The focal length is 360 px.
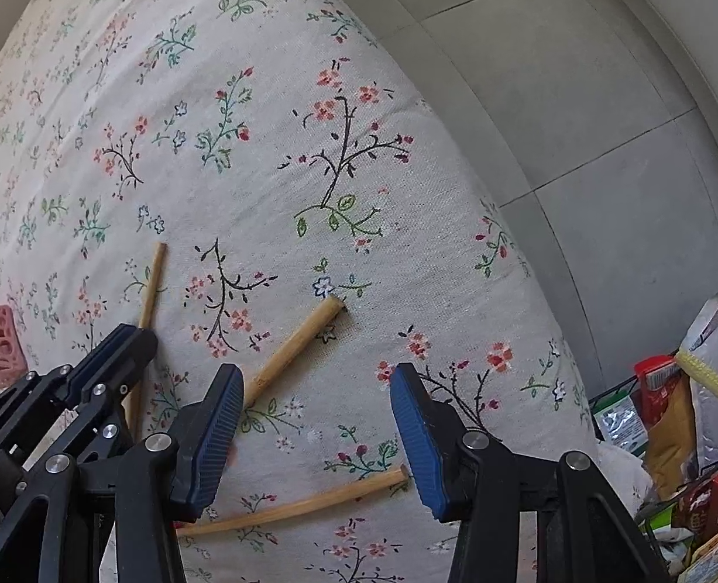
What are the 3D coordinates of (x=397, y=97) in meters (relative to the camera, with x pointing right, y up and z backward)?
(0.019, 0.083, -0.138)

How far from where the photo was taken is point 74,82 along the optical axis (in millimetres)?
187

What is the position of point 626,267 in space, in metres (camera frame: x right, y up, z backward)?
(0.365, 0.029, -0.387)

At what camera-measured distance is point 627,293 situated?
1.275ft

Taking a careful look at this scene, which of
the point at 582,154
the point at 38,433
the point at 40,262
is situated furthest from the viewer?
the point at 582,154

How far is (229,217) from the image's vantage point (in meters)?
0.156

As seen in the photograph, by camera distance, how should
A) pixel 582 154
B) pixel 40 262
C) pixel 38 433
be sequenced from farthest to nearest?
pixel 582 154
pixel 40 262
pixel 38 433

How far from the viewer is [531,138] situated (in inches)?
16.01

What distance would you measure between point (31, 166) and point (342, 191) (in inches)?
11.87

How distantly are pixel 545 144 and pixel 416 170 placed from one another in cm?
38.0

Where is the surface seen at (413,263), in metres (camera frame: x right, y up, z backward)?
(0.021, 0.011, -0.138)

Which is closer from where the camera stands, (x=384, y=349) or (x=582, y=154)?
(x=384, y=349)

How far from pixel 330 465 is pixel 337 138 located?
14.6 centimetres

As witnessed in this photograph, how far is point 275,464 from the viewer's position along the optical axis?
0.533 feet

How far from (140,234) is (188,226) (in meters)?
0.038

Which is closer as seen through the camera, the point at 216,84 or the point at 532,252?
the point at 216,84

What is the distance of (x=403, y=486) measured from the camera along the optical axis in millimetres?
148

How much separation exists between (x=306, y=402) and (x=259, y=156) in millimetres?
113

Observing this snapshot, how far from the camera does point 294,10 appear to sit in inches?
5.46

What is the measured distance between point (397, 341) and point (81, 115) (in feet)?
0.879

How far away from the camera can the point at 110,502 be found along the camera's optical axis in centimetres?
5.8

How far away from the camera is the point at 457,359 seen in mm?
137

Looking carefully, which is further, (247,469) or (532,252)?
(532,252)
